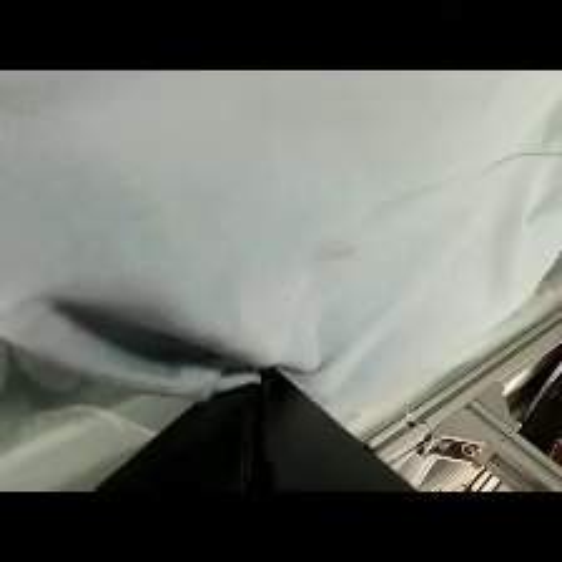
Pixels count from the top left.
I'm checking: point (134, 121) further than 5 cm from the camera? Write 1 for yes and 0 for no. Answer: 1
What's the distance to point (16, 119) from the camera position in centimetres? Reply in plain English. Answer: 7.8 cm.
How far apart, point to point, are point (16, 119) and point (134, 121) in centimetres? Reply in plain English. Answer: Around 1.7 cm.
